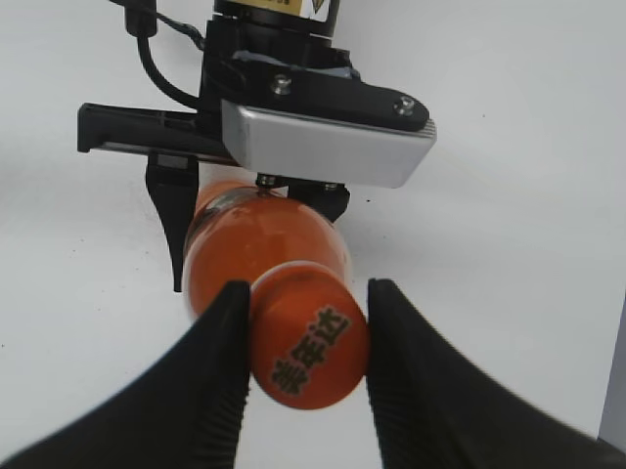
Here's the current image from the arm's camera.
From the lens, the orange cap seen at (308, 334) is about 10.6 cm away.
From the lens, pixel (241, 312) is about 10.2 cm away.
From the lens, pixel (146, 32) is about 23.2 cm away.
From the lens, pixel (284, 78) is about 15.5 cm away.
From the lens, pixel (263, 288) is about 11.6 cm away.
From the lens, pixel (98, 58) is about 30.6 cm away.
